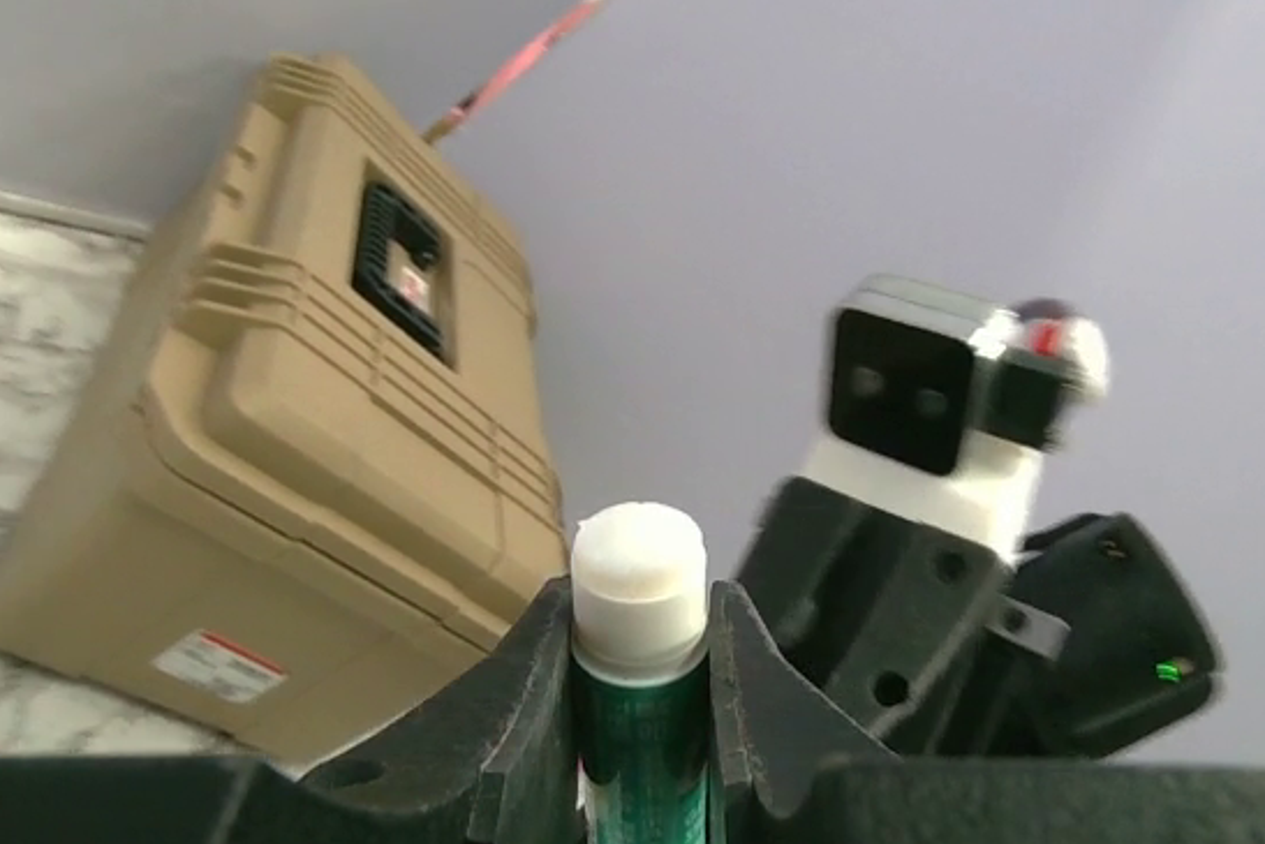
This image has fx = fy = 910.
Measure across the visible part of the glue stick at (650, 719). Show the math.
Actual span ≈ 1.3 cm
Opposite edges: (577, 721), (707, 719)
Span in the image = √((707 − 577)² + (721 − 719)²) = 130 px
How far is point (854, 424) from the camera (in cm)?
24.3
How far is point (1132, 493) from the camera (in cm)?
71.1
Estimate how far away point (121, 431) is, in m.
0.358
